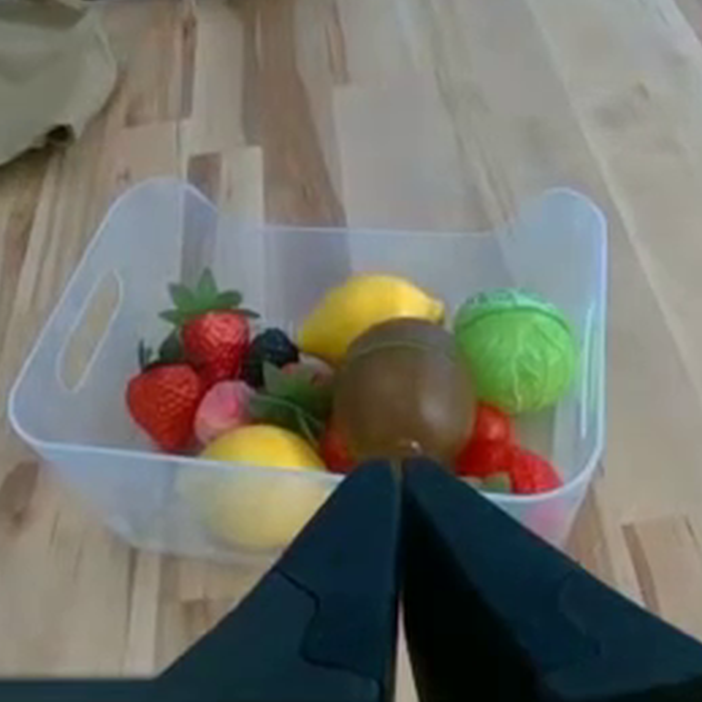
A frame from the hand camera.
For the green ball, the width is 4.2 centimetres.
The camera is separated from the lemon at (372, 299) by 36.7 centimetres.
